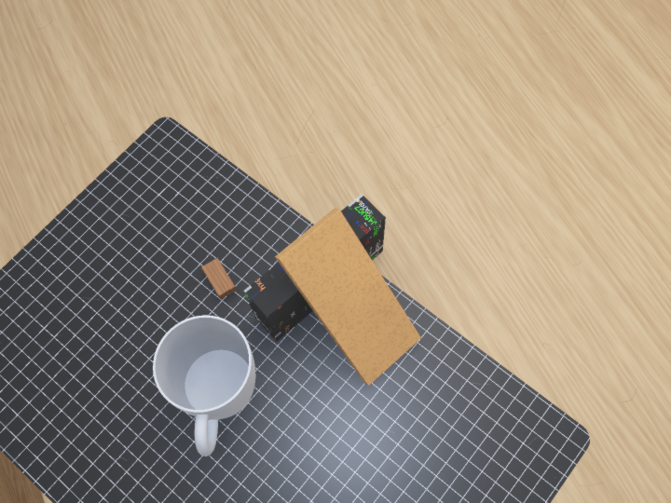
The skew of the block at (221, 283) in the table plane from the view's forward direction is 29 degrees.
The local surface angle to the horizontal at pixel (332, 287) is 44 degrees.
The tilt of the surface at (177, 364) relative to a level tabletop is 83 degrees.
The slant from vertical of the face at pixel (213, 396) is 90 degrees.
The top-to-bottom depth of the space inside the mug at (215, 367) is 8 cm.
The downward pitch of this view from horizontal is 68 degrees.
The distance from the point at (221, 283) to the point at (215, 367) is 8 cm.
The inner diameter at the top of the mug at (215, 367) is 8 cm.
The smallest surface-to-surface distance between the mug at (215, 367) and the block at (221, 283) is 5 cm.
